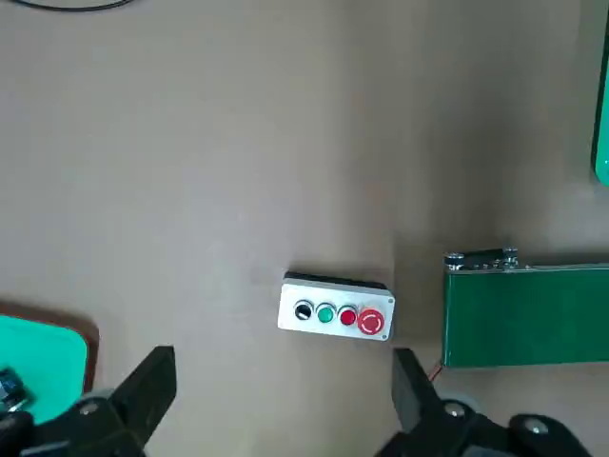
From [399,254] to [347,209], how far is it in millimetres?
114

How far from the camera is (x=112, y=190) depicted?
58.4cm

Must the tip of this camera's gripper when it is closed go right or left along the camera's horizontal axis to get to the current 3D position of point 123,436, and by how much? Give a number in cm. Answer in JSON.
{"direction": "left", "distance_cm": 3.2}

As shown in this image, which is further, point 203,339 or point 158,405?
point 203,339

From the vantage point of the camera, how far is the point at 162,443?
66.3 centimetres

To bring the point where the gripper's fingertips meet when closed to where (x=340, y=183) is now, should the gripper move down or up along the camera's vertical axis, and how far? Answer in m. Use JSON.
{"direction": "up", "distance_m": 0.131}

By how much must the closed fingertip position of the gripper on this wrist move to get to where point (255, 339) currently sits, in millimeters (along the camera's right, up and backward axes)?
(-78, -130, -475)

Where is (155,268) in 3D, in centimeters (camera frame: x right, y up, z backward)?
(-24.8, -5.8, -60.8)

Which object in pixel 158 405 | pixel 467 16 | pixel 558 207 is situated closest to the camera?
pixel 158 405

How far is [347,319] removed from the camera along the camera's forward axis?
0.543 metres

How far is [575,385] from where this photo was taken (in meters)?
0.654

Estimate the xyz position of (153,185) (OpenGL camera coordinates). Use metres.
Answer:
(-0.241, 0.077, -0.584)

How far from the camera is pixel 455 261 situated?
0.552m

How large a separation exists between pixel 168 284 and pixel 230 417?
26.5 centimetres

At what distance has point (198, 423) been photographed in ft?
2.157

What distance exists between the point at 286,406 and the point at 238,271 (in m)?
0.259

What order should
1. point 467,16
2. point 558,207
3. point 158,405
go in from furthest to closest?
1. point 558,207
2. point 467,16
3. point 158,405

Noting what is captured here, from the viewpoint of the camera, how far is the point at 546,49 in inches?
21.86

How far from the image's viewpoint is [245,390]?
0.648 m

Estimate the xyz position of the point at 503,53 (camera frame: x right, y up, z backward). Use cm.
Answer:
(30.0, 27.3, -55.5)

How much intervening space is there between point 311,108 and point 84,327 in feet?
1.725

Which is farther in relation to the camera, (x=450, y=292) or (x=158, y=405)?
(x=450, y=292)

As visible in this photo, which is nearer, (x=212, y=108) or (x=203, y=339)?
(x=212, y=108)

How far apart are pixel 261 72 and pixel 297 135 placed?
10.8cm

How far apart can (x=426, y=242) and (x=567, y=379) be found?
36.6cm

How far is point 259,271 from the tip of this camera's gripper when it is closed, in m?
0.460

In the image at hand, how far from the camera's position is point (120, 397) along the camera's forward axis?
0.352ft
